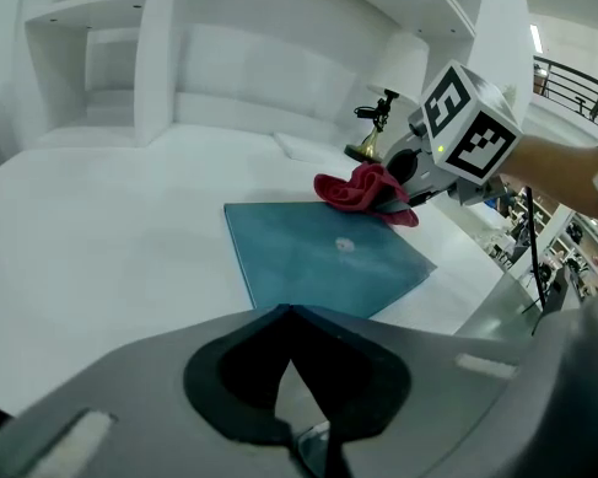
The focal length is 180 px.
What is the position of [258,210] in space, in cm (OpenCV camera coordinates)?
(-4.3, -2.9, 18.9)

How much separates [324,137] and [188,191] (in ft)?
1.714

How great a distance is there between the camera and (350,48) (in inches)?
15.16

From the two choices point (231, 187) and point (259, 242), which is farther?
point (231, 187)

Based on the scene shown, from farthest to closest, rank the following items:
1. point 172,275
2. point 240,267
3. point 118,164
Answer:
point 118,164 > point 240,267 > point 172,275

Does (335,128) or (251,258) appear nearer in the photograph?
(251,258)

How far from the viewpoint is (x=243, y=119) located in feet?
1.437

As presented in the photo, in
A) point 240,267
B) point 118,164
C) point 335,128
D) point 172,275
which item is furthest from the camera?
point 335,128

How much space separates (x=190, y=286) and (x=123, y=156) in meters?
0.259

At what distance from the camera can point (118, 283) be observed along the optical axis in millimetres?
93

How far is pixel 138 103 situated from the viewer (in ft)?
0.590

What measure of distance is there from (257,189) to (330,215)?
0.101 metres

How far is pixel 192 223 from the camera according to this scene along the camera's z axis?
0.155 m

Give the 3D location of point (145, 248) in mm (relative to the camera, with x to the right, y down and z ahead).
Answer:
(-119, 11, 119)

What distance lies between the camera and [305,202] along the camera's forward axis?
0.767 ft

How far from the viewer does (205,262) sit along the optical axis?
0.132 metres

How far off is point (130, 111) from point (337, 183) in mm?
541

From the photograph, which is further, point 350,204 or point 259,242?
point 350,204

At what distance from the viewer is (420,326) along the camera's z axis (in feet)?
0.479

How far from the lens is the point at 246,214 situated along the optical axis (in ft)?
0.586

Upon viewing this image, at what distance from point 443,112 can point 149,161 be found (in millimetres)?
355

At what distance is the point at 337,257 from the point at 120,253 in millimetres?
183

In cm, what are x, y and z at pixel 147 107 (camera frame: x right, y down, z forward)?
(-25.1, -21.4, 20.5)
